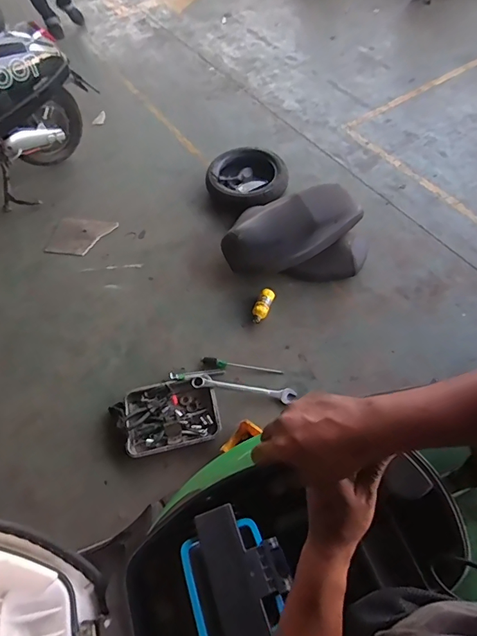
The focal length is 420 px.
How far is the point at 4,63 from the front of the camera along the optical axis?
1912 millimetres

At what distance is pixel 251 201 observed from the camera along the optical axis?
2.08m

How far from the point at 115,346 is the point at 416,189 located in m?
1.65

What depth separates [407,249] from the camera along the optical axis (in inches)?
76.77

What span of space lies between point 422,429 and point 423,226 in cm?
188.0

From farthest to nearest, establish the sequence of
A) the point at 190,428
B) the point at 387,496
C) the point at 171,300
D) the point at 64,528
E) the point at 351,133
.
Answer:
the point at 351,133 > the point at 171,300 > the point at 190,428 > the point at 64,528 > the point at 387,496

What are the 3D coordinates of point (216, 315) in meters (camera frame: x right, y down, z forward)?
(-0.094, -0.010, 1.768)

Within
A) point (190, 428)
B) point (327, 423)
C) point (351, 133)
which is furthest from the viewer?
point (351, 133)

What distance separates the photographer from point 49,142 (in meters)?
2.26

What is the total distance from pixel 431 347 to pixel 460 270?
0.44 metres

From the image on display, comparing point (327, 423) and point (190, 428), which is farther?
point (190, 428)

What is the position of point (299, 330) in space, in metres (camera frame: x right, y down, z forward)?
(0.251, 0.052, 1.730)

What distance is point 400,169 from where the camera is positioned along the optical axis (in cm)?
220.5

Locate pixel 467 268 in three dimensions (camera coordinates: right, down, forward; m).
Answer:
(1.009, -0.217, 1.843)

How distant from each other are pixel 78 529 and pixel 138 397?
0.47m

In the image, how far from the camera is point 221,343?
1730mm

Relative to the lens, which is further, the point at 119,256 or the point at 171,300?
the point at 119,256

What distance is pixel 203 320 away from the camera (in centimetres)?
176.7

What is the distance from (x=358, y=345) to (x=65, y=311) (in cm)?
133.3

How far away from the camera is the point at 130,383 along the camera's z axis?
1709 mm

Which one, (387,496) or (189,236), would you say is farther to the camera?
(189,236)

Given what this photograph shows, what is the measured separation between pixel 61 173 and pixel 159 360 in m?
1.45

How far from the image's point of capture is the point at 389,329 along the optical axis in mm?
1675
